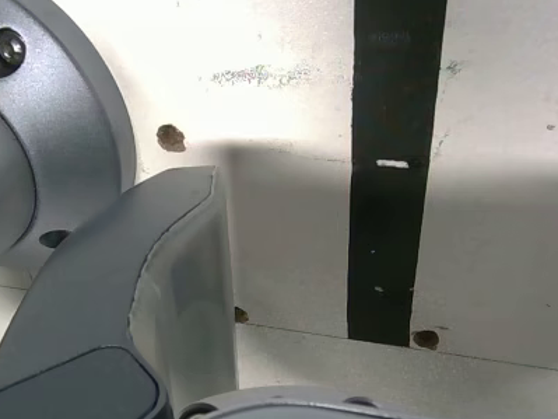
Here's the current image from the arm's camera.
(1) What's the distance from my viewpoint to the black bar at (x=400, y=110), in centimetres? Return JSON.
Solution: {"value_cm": 14.1}
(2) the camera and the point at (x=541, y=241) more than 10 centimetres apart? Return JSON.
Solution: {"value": true}
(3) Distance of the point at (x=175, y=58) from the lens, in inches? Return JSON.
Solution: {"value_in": 5.7}
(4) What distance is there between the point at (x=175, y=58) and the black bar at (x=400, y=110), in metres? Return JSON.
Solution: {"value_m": 0.060}
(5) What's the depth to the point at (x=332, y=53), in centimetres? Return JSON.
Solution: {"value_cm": 13.6}
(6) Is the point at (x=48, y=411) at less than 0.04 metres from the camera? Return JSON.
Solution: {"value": false}
